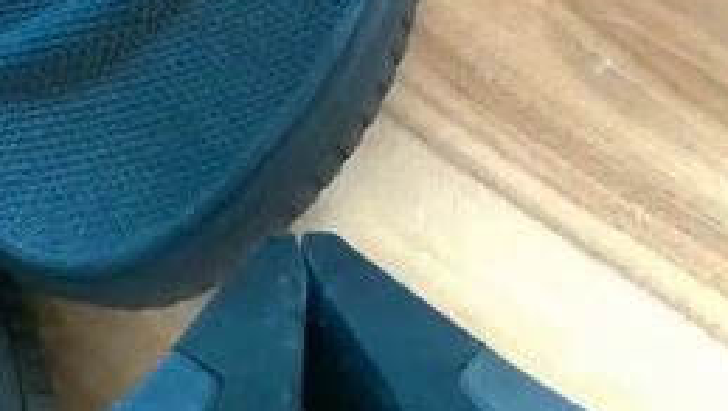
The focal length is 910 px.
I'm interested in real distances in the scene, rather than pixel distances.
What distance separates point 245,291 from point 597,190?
71 millimetres

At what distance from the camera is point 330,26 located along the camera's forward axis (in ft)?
0.368

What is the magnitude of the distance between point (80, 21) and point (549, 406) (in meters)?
0.077

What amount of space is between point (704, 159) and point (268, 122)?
0.065 metres

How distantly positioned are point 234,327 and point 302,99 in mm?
40

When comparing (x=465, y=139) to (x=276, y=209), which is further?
(x=465, y=139)

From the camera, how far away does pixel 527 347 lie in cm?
13.8

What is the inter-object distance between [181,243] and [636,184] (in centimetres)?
6.7

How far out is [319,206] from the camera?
0.146 m

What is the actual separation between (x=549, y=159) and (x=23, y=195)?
0.251 ft

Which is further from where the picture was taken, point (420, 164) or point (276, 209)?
point (420, 164)

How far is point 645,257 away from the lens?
5.41 inches

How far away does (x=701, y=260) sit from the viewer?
0.136 meters

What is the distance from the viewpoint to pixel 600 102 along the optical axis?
0.142m

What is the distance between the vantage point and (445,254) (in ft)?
0.465

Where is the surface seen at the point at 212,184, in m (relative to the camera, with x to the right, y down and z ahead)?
(-0.019, -0.003, 0.112)

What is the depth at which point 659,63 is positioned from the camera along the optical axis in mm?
142

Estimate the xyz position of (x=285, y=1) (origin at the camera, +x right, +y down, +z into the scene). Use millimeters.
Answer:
(-10, -26, 113)

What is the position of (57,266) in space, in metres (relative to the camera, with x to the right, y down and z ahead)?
(-0.039, 0.008, 0.113)

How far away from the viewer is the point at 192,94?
114 mm
